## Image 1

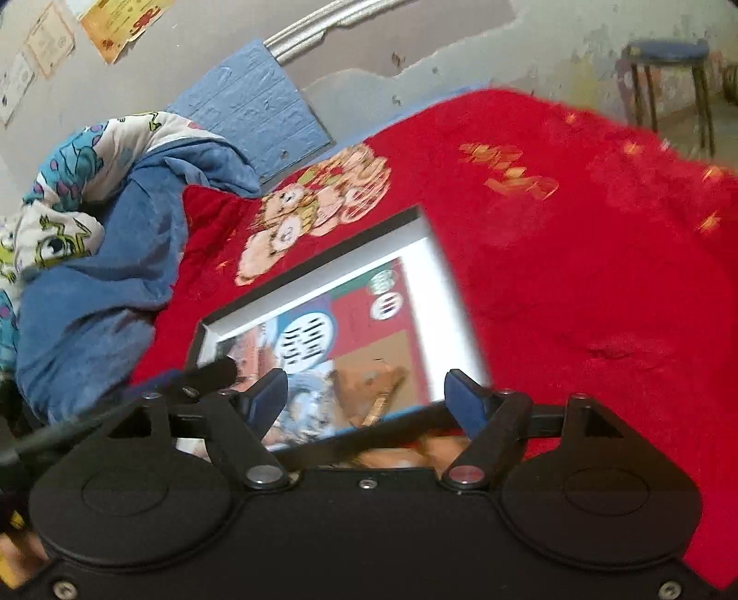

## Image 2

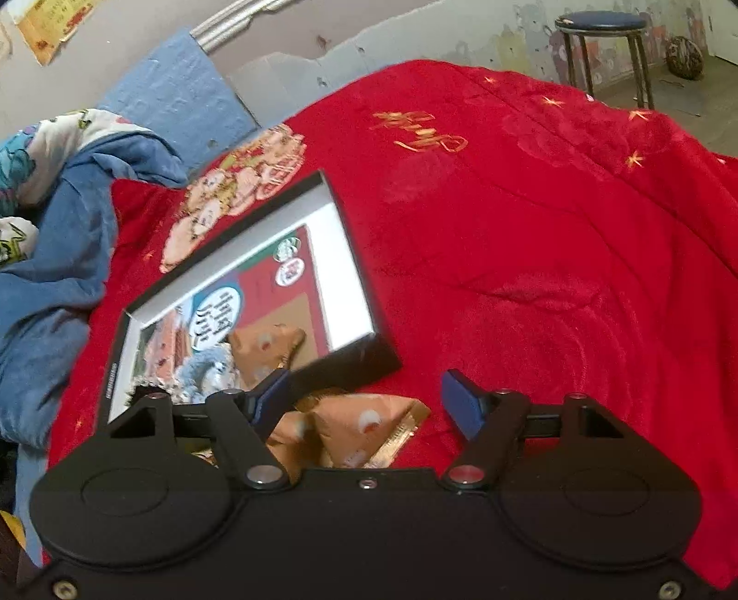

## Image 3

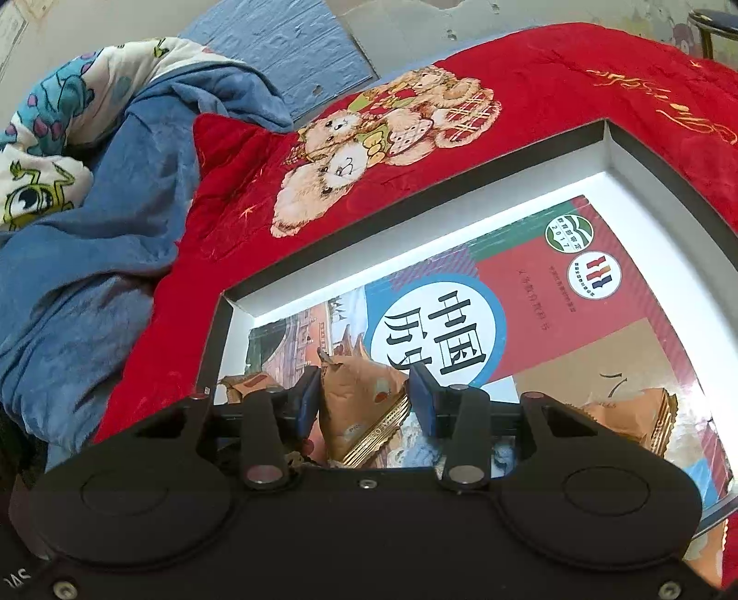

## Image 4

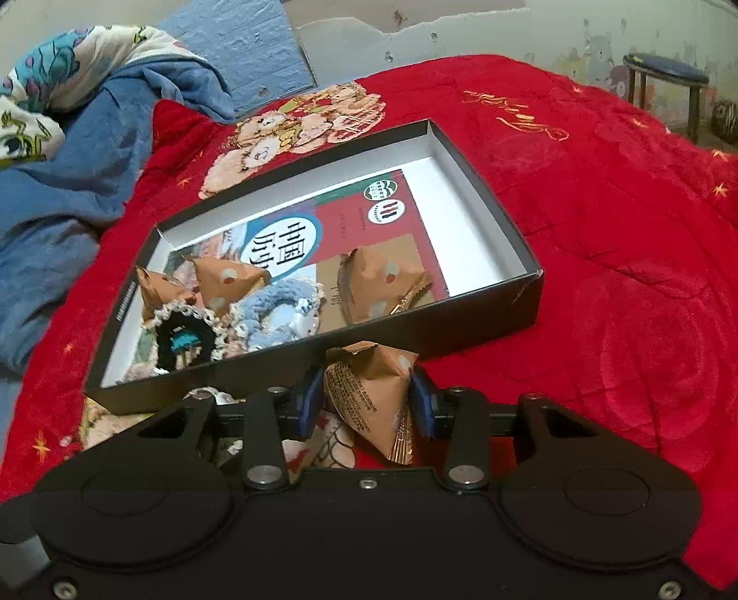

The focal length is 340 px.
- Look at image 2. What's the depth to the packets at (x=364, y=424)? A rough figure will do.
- 14 centimetres.
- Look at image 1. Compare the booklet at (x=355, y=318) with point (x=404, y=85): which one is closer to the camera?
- The booklet at (x=355, y=318).
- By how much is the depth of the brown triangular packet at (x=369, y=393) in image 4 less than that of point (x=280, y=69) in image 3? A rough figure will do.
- 57 centimetres.
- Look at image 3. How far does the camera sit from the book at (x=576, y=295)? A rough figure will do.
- 15 centimetres.
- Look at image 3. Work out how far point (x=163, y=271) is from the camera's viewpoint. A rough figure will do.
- 45 centimetres.
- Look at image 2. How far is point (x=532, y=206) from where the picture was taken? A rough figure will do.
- 22 centimetres.
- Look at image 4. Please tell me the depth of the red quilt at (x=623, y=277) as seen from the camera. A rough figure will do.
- 16 centimetres.
